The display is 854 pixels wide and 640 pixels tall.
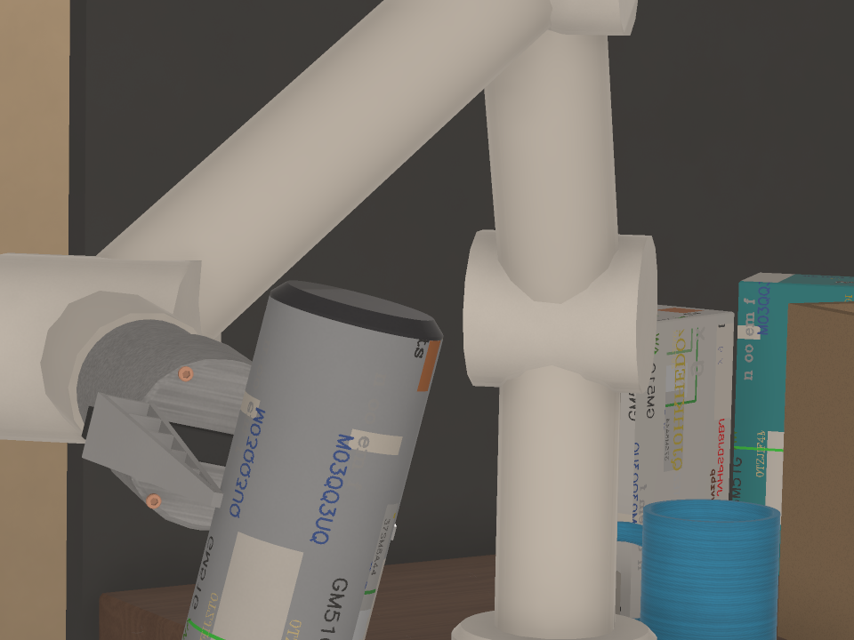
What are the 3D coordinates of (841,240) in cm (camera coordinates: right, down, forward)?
(25.5, -4.9, 185.1)

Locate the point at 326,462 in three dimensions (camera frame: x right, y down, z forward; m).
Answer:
(-0.029, 0.041, 0.869)

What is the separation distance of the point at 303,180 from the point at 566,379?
8.66 inches

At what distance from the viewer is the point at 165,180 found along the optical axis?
5.246 ft

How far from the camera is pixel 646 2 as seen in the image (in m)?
1.754

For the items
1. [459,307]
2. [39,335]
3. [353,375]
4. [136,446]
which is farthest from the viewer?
[459,307]

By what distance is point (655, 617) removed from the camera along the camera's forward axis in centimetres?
141.6

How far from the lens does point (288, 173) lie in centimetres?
115.7

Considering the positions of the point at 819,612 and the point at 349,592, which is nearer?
the point at 349,592

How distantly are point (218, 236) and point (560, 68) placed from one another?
194 millimetres

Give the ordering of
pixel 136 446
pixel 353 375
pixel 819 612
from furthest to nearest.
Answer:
pixel 819 612 → pixel 136 446 → pixel 353 375

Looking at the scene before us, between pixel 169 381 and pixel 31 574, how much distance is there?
3.098 meters

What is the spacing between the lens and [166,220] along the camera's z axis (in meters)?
1.142

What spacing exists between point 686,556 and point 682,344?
168 mm

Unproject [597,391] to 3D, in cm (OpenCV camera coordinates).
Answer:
(7.6, 3.2, 133.8)

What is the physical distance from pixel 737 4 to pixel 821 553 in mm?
428

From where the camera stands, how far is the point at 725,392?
1.573 metres

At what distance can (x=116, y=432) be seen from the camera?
0.946m

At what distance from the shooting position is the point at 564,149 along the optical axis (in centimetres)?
127.9

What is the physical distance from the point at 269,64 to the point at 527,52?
394 mm

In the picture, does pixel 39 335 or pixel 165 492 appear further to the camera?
pixel 39 335

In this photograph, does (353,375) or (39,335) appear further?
(39,335)

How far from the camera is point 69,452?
160.4 centimetres
